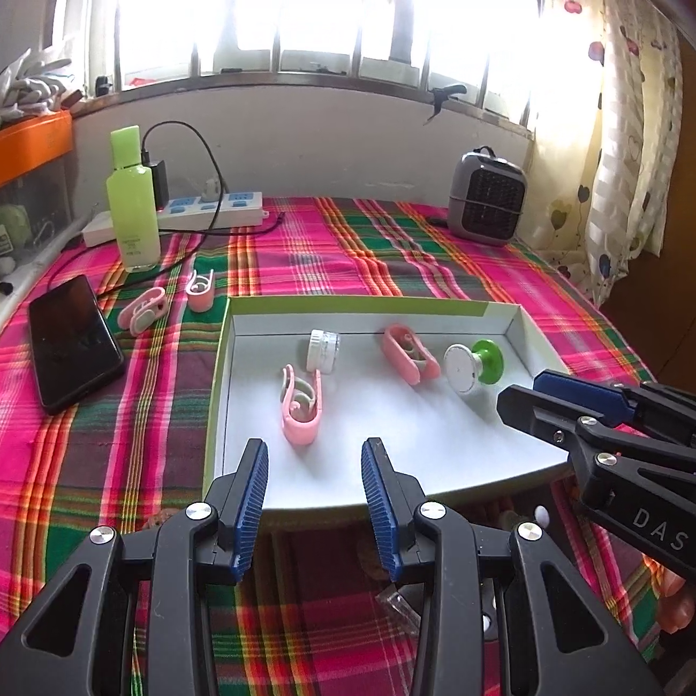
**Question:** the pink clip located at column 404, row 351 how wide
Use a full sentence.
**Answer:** The pink clip located at column 404, row 351 measures 1.0 inches across.

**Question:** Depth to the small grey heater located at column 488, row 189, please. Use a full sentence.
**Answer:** The small grey heater located at column 488, row 189 has a depth from the camera of 14.4 inches.

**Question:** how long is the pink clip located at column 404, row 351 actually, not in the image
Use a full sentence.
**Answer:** Lengthwise, the pink clip located at column 404, row 351 comes in at around 1.8 inches.

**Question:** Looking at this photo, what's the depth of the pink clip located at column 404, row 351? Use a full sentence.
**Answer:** In this image, the depth of the pink clip located at column 404, row 351 is roughly 8.7 inches.

